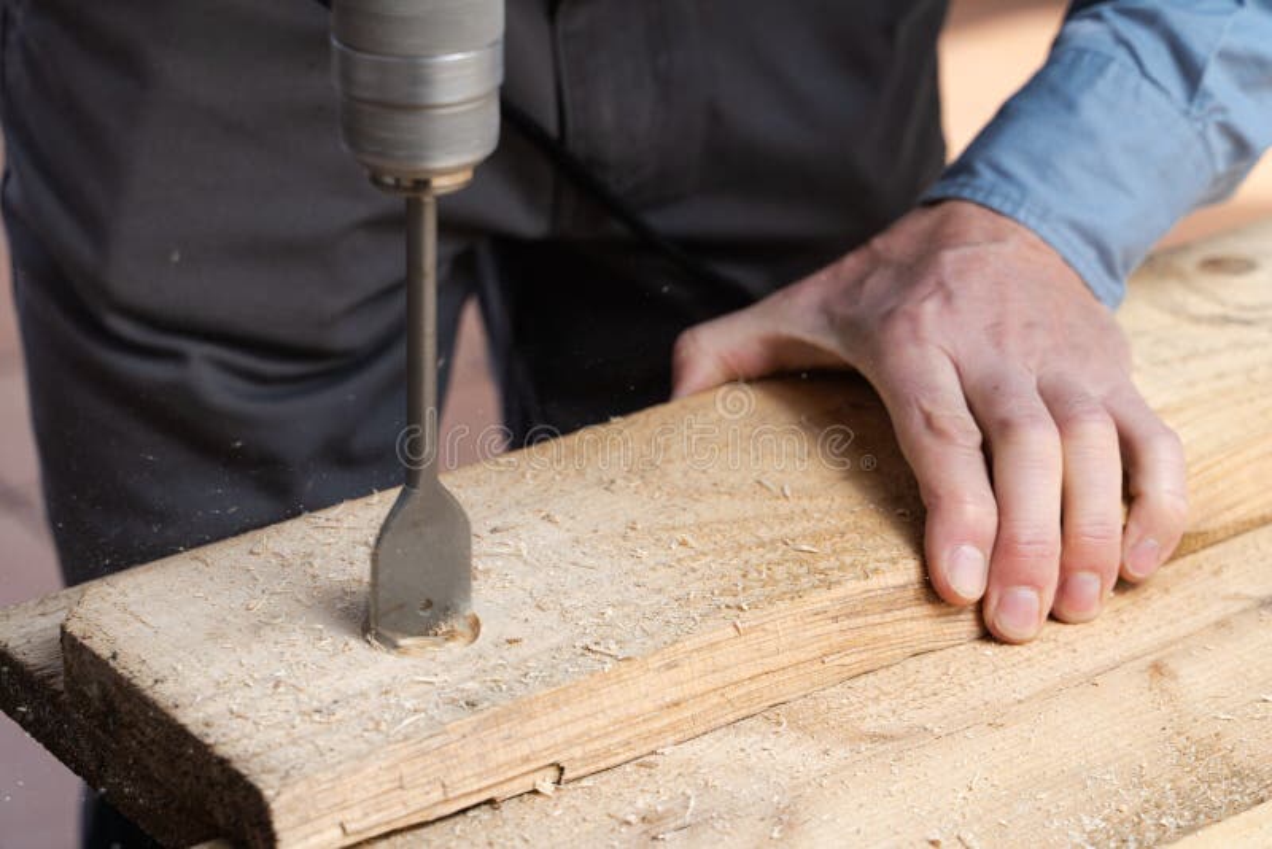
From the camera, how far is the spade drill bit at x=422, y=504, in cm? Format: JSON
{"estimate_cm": 63.7}
